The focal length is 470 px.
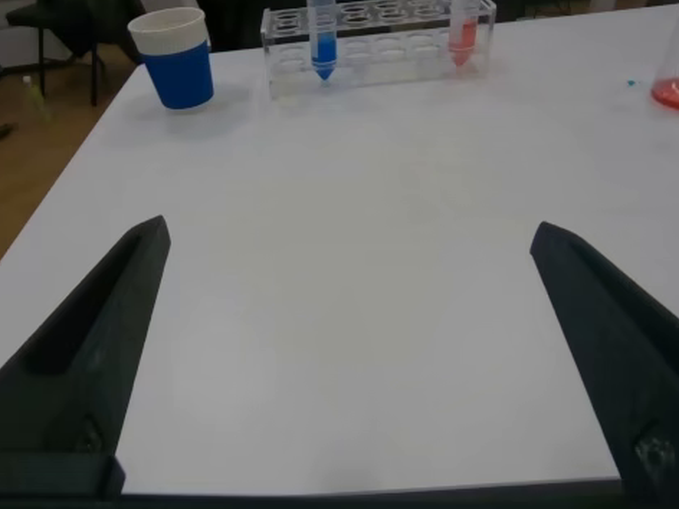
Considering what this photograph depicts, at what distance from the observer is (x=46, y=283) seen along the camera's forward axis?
1.041 feet

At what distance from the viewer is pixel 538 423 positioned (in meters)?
0.232

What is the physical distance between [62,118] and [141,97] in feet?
6.604

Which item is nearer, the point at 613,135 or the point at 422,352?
the point at 422,352

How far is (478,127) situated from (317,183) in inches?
6.53

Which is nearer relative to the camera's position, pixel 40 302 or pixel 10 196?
pixel 40 302

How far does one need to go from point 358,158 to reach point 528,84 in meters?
0.219

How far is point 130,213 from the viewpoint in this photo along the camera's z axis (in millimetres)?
372

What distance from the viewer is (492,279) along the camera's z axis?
0.984 feet

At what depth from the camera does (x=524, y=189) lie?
36.5 cm

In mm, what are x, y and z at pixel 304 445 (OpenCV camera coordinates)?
(-18, 94, 227)

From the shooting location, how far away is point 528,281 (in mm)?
298

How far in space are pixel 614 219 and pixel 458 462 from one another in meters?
0.215

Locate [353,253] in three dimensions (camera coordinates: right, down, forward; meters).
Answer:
(0.009, -0.001, 0.324)

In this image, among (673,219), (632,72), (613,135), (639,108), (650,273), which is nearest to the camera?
(650,273)

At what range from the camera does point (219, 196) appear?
38.2 cm

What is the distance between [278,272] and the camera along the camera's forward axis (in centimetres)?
31.5

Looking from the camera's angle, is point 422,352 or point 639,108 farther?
point 639,108

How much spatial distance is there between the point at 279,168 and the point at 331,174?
0.047 meters

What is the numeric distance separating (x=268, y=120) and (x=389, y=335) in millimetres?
291

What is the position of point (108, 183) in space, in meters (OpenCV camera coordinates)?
(-0.209, -0.064, 0.406)

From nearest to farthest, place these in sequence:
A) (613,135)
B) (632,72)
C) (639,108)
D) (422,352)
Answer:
(422,352)
(613,135)
(639,108)
(632,72)

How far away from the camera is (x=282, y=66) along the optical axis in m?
0.530
